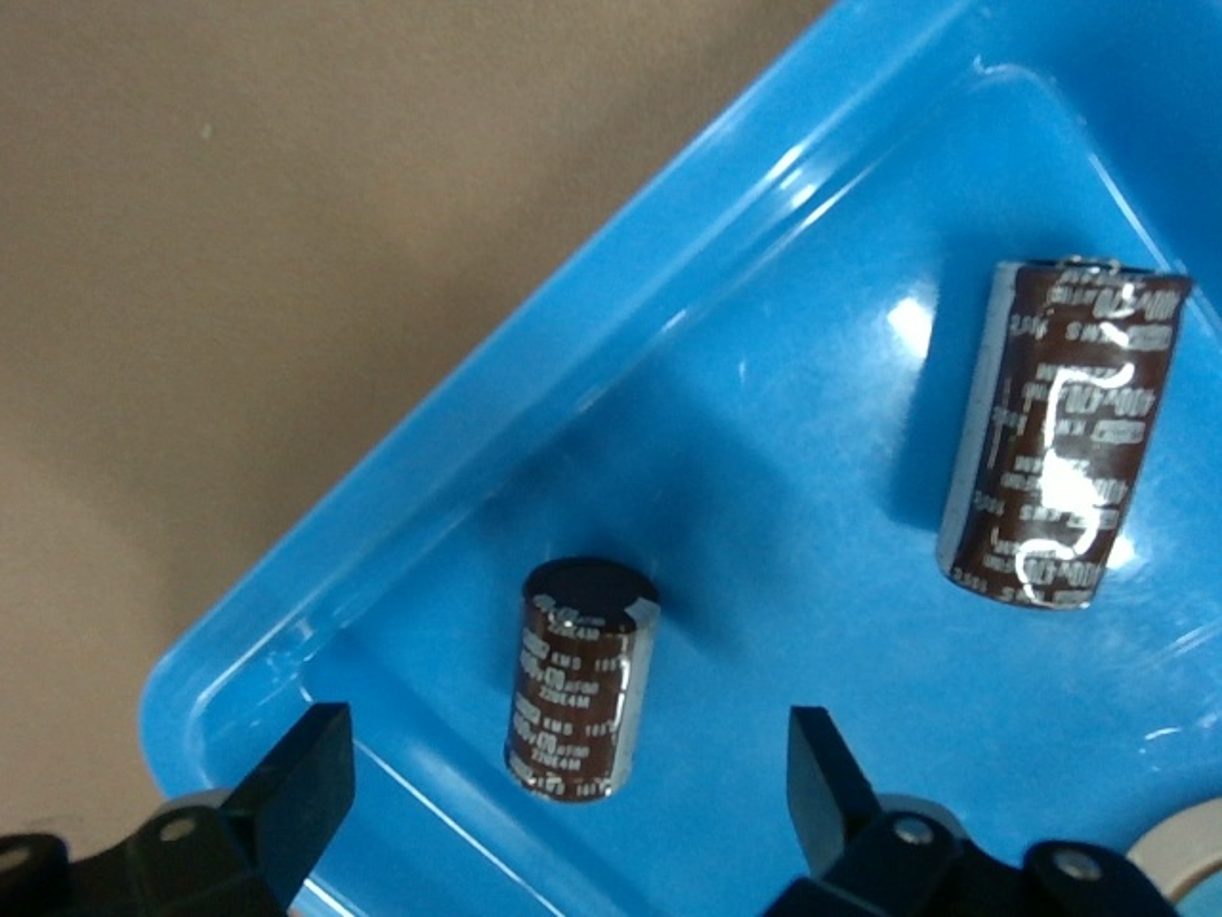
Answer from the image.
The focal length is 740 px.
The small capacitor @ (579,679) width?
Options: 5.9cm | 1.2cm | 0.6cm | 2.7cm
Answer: 2.7cm
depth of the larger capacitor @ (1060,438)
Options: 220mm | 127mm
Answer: 127mm
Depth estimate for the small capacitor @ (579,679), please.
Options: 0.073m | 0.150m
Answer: 0.150m
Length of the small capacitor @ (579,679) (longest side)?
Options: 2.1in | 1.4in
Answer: 2.1in
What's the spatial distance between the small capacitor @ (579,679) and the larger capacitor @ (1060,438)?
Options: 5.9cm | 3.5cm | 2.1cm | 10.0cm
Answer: 10.0cm
